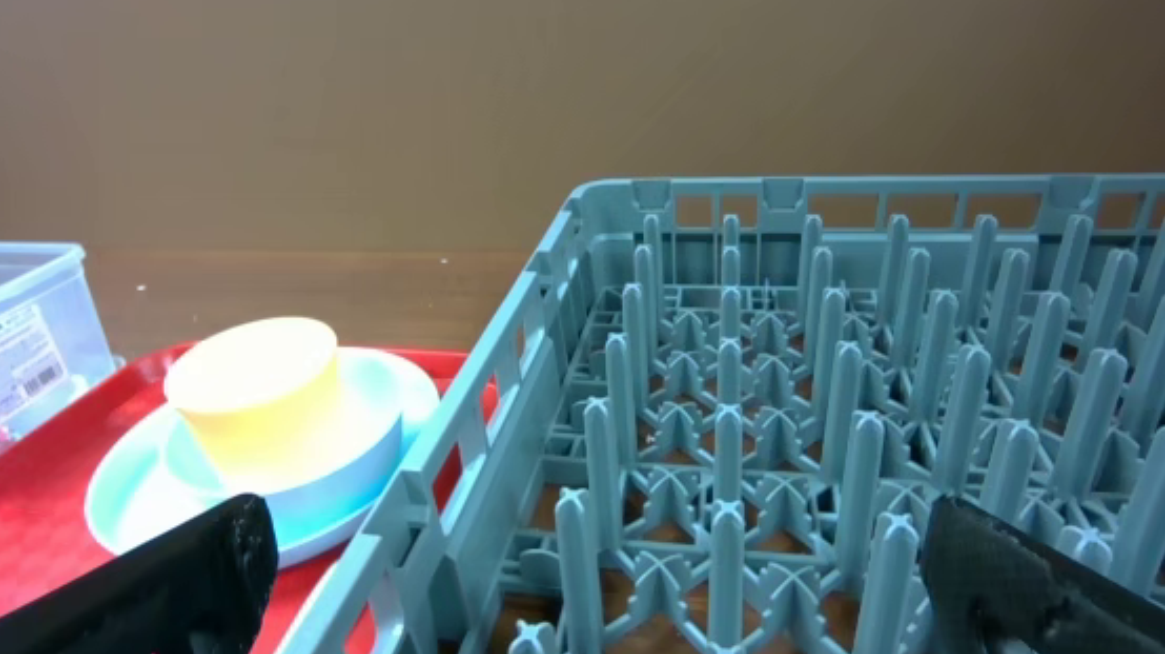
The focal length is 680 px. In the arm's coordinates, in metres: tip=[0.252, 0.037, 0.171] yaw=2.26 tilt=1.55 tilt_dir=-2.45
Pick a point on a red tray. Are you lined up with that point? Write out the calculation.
Red tray: pixel (13, 545)
Going straight down, the gripper lands: below the image
Offset right in the image ≈ -0.321 m
Offset up in the image ≈ 0.186 m
Image right, in the arm's axes = (cos(yaw), sin(yaw)) = (cos(2.26), sin(2.26)) = (-0.636, 0.772)
Image up, in the arm's axes = (-sin(yaw), cos(yaw)) = (-0.772, -0.636)
Move = offset right · image right + offset up · image up = -0.321 · (-0.636, 0.772) + 0.186 · (-0.772, -0.636) = (0.061, -0.366) m
Goal = tip + move = (0.252, 0.037) + (0.061, -0.366) = (0.313, -0.329) m
Length of the move = √(0.061² + (-0.366)²) = 0.371 m
Lined up (within 0.02 m)? 0.371 ≥ 0.02, so no
